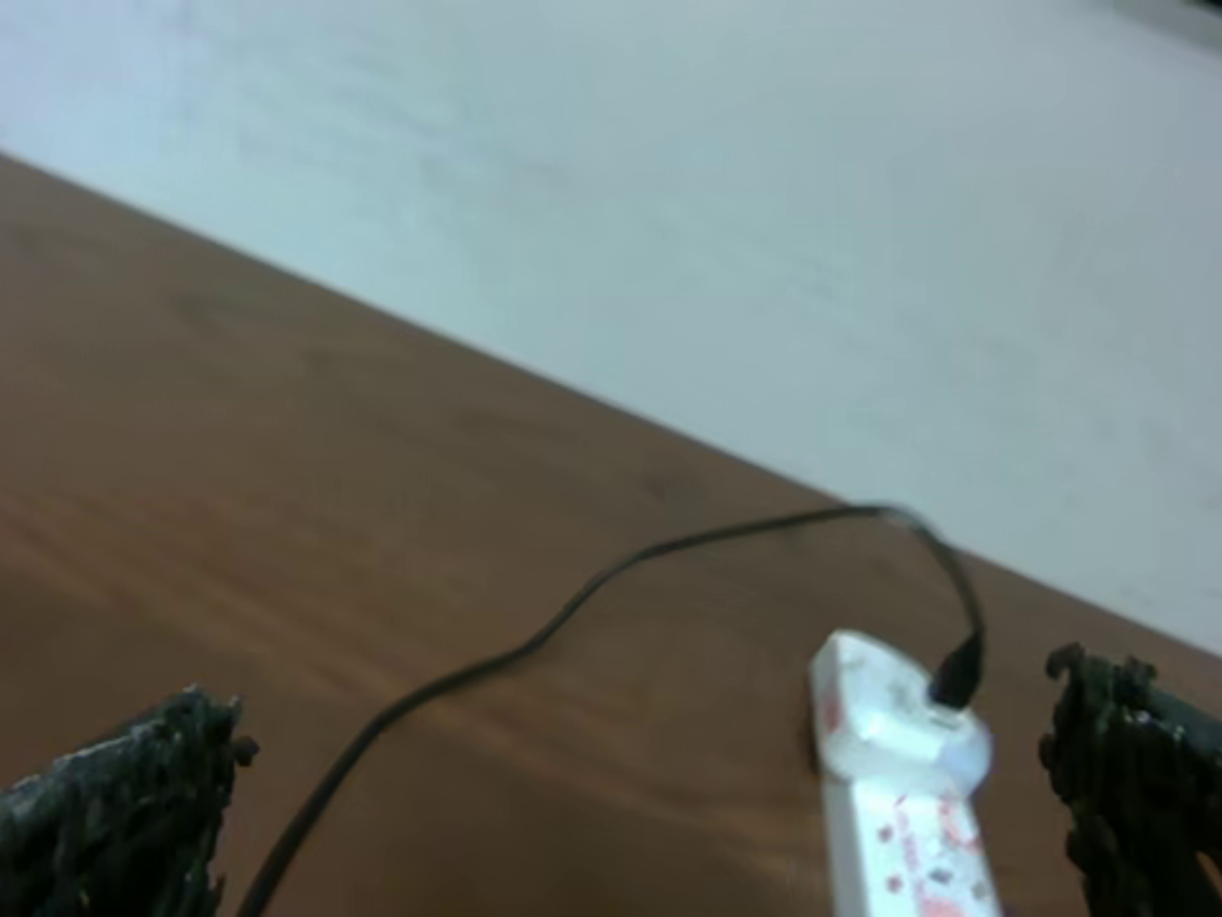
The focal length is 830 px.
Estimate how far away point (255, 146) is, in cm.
59.3
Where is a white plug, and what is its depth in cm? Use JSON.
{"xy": [905, 750], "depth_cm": 33.9}
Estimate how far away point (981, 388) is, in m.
0.587
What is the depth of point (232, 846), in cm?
26.4
